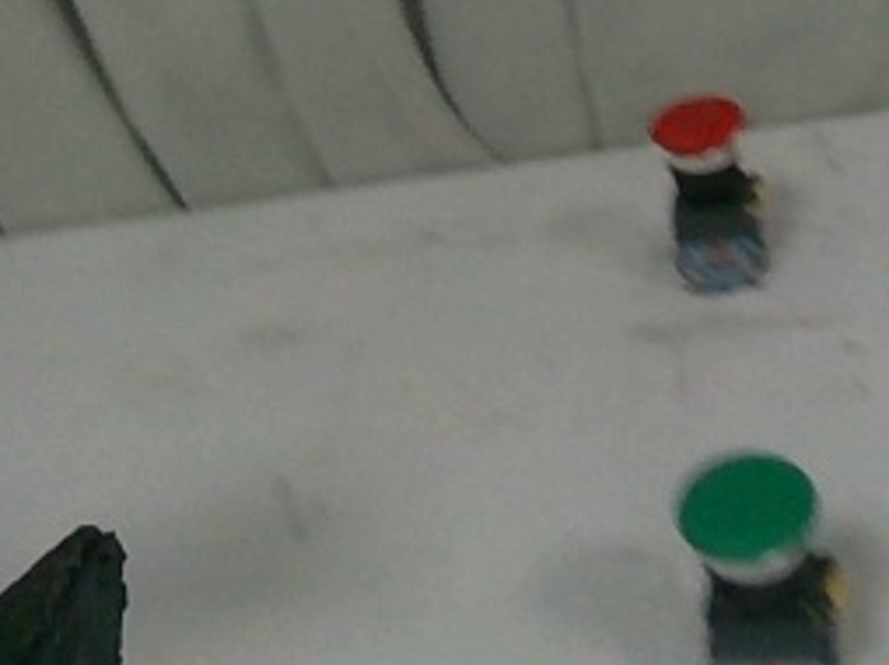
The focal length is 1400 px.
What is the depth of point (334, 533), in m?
0.515
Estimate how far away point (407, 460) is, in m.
0.540
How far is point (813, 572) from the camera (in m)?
0.385
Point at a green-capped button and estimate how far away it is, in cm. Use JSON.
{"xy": [750, 509], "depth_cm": 37.2}
